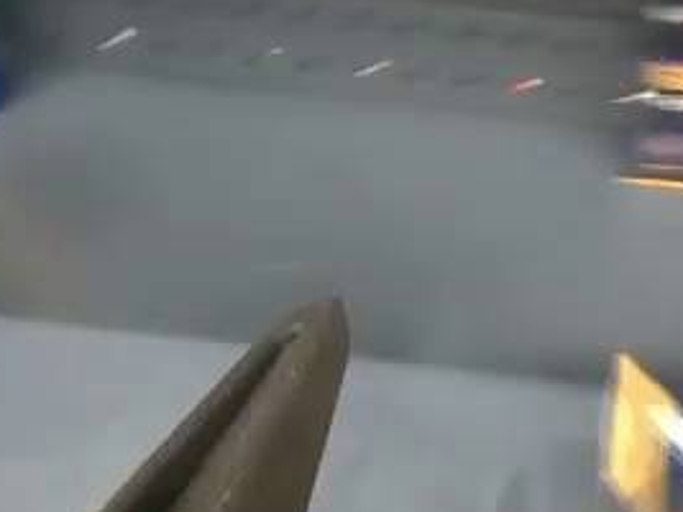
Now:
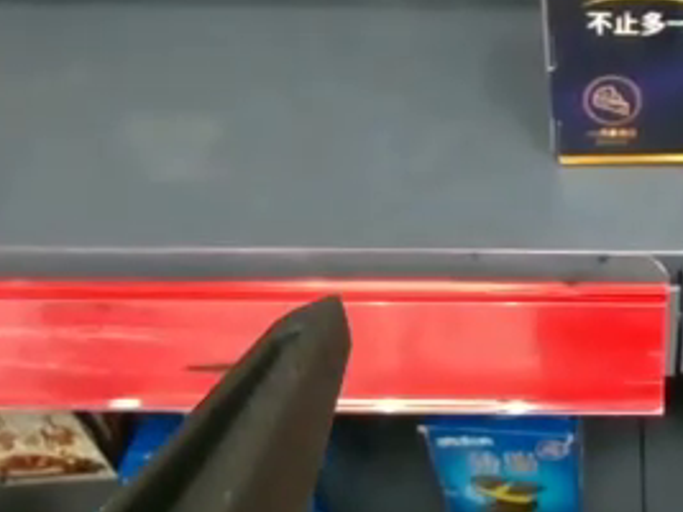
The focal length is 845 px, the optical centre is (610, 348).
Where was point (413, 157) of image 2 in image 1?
out of view
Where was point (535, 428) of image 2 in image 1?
out of view
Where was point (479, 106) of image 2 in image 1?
out of view
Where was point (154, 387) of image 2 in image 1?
out of view
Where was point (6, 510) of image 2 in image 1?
out of view
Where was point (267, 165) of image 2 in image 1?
out of view
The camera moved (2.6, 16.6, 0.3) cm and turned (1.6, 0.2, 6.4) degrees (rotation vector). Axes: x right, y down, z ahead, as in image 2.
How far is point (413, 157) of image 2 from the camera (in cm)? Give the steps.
In image 1: out of view, so can't triangulate
Depth ≈ 26.7 cm
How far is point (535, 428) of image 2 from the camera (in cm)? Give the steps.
In image 1: out of view, so can't triangulate
Depth ≈ 51.9 cm
